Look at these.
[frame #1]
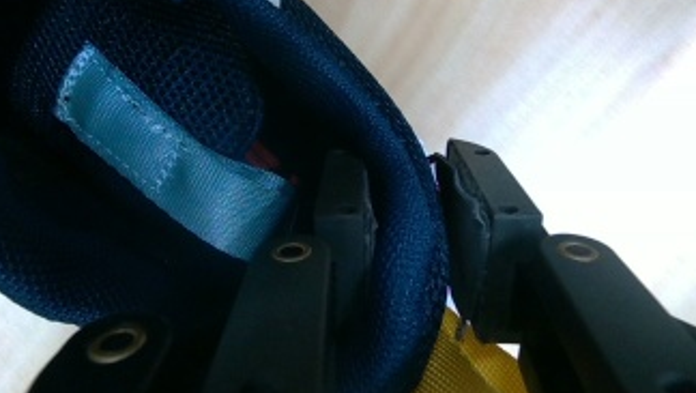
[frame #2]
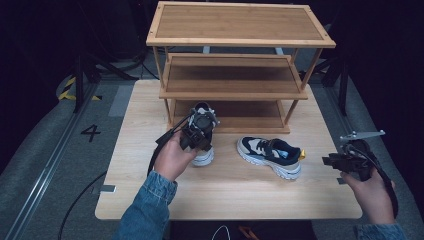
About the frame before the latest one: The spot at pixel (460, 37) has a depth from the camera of 20.7 centimetres.
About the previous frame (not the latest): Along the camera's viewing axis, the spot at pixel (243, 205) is 10.5 centimetres out.
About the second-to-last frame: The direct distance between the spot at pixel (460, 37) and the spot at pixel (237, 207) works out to 14.7 centimetres.
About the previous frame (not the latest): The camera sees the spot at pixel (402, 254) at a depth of 8.8 centimetres.
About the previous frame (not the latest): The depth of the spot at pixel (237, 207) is 10.5 centimetres.
